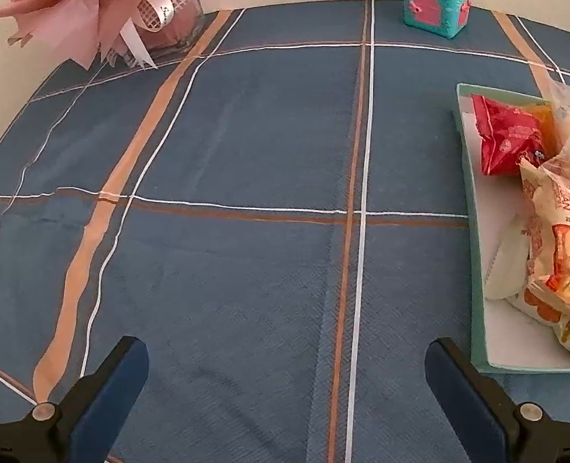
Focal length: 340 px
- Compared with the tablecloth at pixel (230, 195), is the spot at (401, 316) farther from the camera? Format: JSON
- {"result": false}
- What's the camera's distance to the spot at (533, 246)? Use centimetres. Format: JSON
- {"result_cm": 16.3}
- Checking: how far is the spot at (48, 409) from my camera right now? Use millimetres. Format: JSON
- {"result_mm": 59}
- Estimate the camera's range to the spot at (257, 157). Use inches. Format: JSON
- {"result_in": 10.9}
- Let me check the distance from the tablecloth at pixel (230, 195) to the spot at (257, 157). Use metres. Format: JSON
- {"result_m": 0.041}
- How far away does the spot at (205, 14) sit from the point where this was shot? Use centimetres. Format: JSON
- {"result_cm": 47.2}
